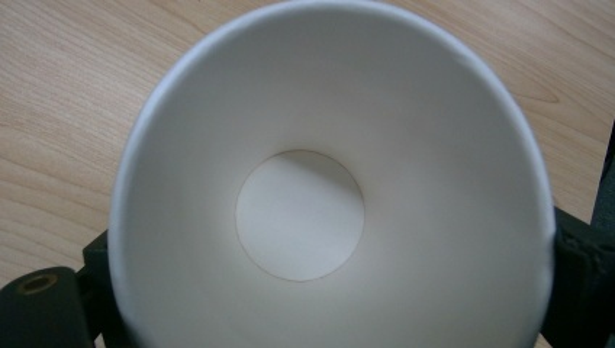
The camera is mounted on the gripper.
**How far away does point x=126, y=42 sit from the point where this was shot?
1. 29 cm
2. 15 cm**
2.

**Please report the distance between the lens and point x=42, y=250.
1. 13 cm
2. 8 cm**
1.

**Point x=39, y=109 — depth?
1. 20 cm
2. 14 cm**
2.

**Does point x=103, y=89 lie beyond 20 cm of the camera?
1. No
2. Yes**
1.

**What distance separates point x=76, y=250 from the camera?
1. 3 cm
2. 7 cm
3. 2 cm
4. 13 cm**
4.

